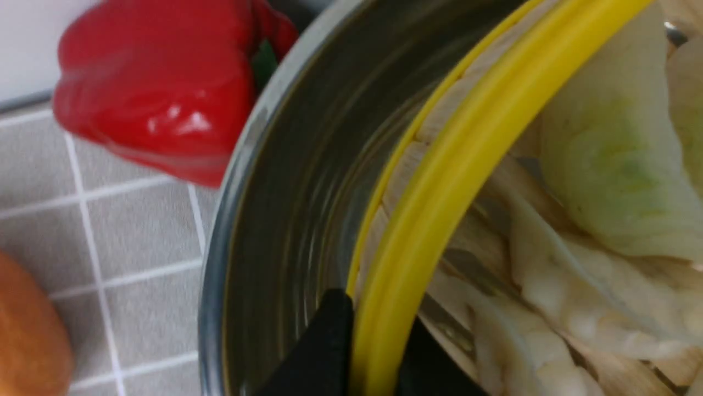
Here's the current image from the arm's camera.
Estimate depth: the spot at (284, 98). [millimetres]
159 mm

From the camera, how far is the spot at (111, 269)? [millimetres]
213 mm

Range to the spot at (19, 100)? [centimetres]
21.6 cm

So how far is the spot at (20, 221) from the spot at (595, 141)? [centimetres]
22.2 cm

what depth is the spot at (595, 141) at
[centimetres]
10.0 cm

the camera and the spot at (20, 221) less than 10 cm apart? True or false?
false

